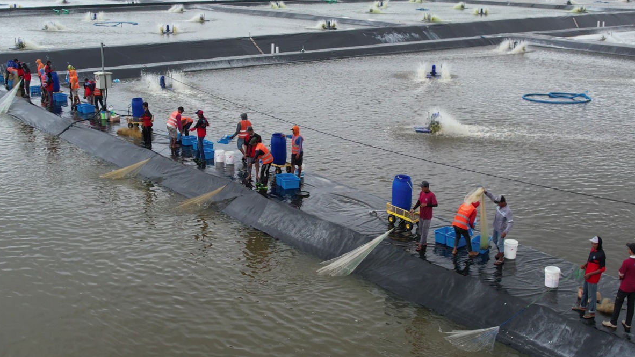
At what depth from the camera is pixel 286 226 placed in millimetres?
15159

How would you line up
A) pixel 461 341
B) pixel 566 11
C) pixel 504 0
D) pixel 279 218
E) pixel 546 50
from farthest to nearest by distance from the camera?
pixel 504 0 > pixel 566 11 > pixel 546 50 > pixel 279 218 > pixel 461 341

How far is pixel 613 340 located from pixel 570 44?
34.5 meters

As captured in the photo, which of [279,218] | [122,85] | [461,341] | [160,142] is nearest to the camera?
[461,341]

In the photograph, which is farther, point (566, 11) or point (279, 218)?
point (566, 11)

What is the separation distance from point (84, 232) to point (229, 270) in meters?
3.79

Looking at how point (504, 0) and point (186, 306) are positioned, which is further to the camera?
point (504, 0)

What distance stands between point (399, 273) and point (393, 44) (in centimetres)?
2952

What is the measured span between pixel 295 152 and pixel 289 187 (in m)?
0.85

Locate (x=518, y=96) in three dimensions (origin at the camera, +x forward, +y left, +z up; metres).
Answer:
(27.79, -8.06, 3.29)

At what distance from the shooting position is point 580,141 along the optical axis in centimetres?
2137

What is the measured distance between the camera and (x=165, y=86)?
29.7m

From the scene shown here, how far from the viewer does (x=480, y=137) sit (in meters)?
21.8

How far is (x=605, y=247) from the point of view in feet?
46.0

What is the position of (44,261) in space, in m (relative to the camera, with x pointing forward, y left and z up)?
(13.64, 5.48, -1.67)

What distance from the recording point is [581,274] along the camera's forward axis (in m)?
11.0

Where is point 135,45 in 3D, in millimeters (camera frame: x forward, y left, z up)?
(35499, 9535, 6983)

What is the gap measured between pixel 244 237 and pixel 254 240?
0.87ft

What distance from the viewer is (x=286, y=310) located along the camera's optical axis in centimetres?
1204

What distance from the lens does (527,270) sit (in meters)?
12.2

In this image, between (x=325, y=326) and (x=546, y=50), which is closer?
(x=325, y=326)

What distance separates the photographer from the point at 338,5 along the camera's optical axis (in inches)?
2806

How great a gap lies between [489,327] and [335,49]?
1171 inches
